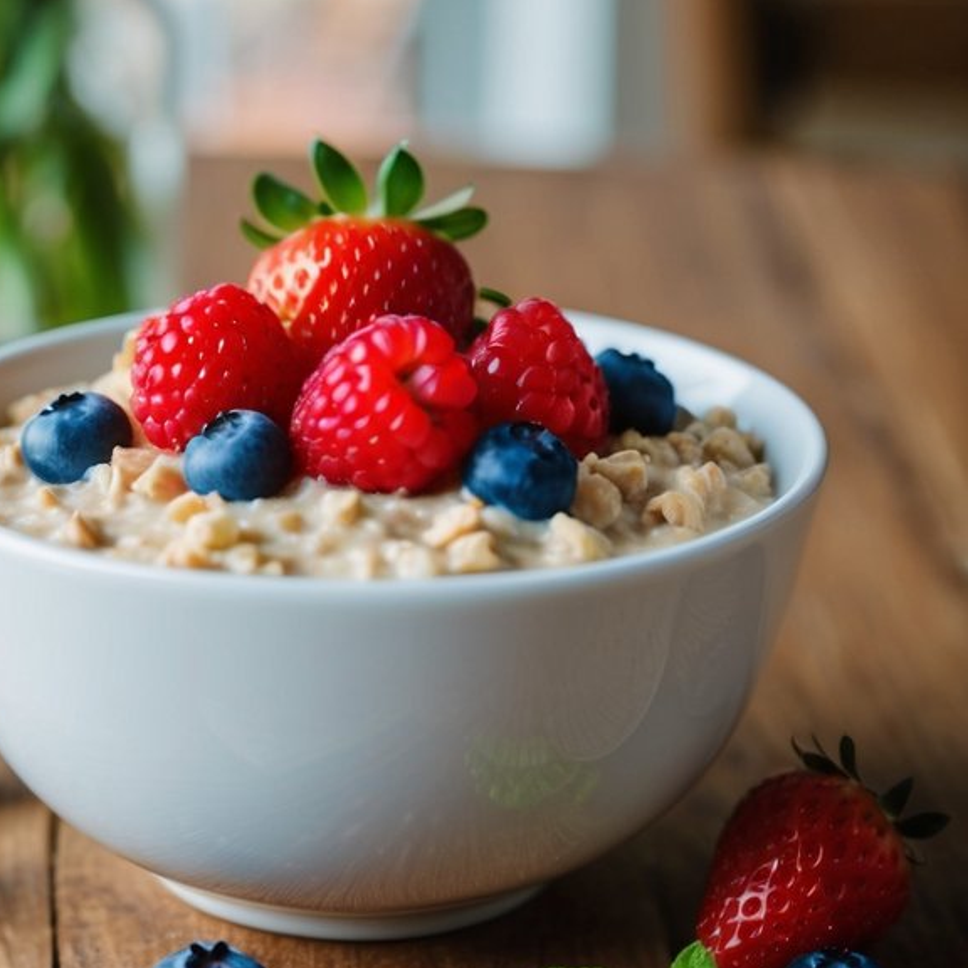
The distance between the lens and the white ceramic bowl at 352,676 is 19 inches.
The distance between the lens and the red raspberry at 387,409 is 20 inches.
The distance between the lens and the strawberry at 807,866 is 21 inches.
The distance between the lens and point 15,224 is 30 inches.
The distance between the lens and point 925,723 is 24 inches.
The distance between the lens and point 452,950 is 21 inches.
